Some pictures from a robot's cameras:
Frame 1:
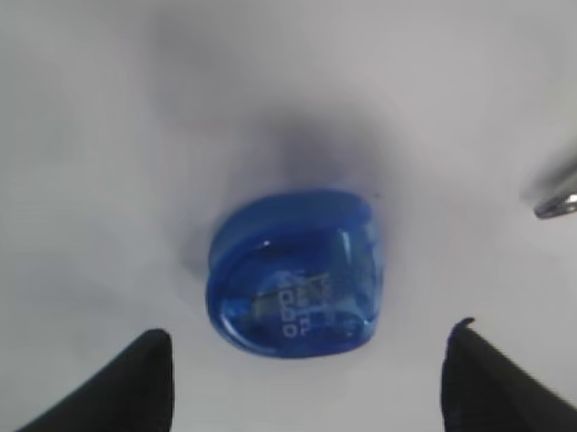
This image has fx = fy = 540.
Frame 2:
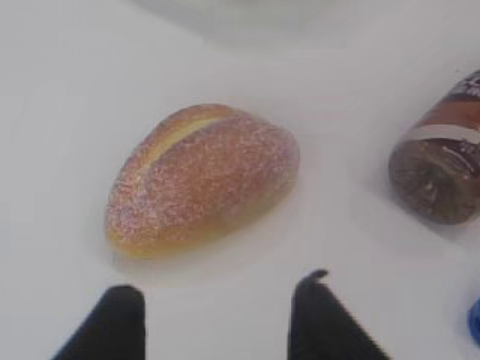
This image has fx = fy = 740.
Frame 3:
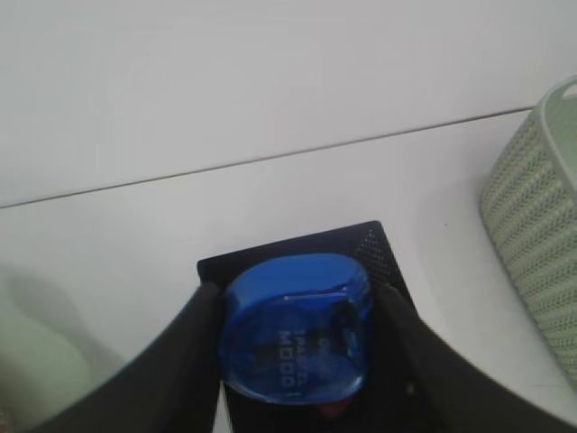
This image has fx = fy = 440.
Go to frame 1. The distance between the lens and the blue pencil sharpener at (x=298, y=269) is 11.4 cm.
